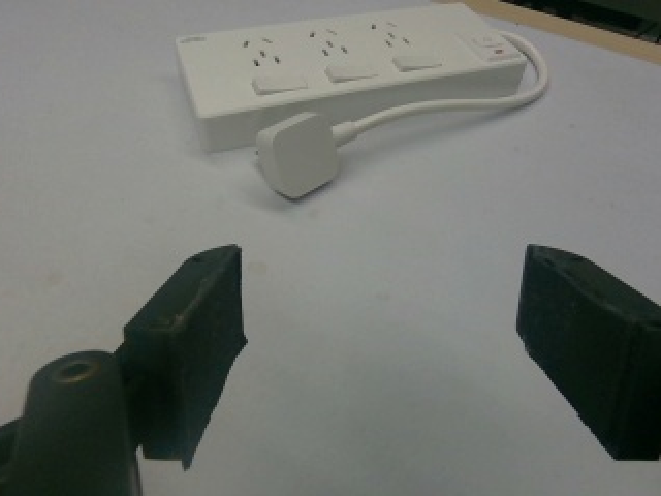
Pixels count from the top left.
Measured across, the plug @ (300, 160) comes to 0.039 m.
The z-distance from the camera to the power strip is 0.267 m.
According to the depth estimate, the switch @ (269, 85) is 0.251 m from the camera.
